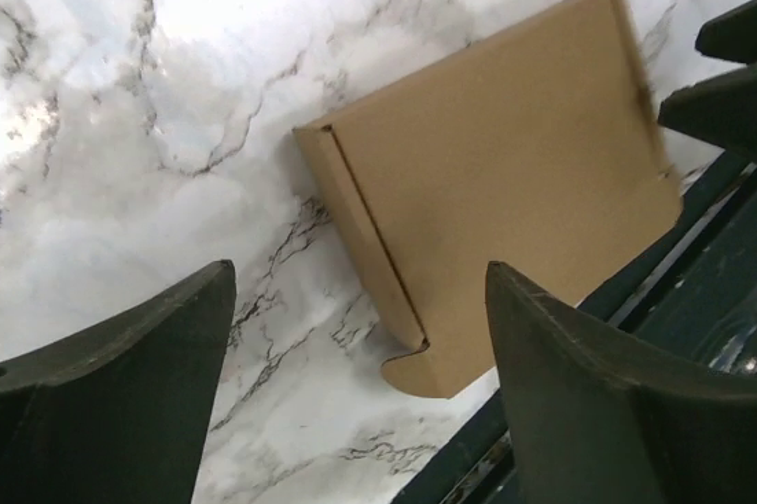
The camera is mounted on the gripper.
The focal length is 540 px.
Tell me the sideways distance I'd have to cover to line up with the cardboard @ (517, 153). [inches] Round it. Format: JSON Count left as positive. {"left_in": -2}
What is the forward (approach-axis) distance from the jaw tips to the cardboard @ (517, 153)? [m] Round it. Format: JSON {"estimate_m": 0.05}
